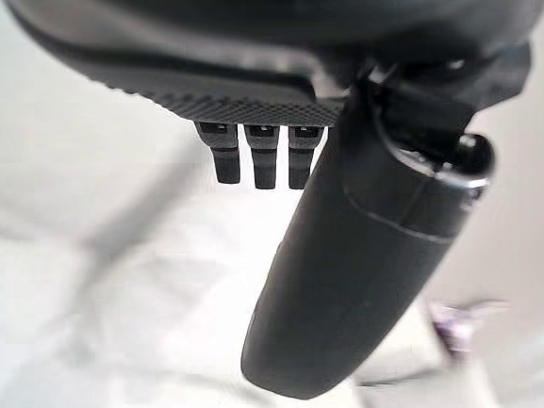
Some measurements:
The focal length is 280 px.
Range to the point at (271, 377)? A rough figure will do.

0.10 m

Judge whether the point at (294, 18) lies more than 0.1 m away from the camera. Return a boolean.

false

For this image, determine the depth of the point at (385, 204). A rough figure will do.

0.06 m

Measure how far the point at (294, 18) and the point at (292, 289) are from each other. A rough figure will do.

0.06 m

I need to know which of the point at (486, 48) and the point at (292, 289) is farther from the camera.

the point at (292, 289)

How far does the camera sit from the point at (433, 254)? A rough figure will do.

0.06 m

Could you estimate how far the point at (244, 54) is from the camera? A rough figure will do.

0.05 m

Estimate the distance that separates the point at (433, 254) and the point at (244, 54). A rough figure will do.

0.06 m

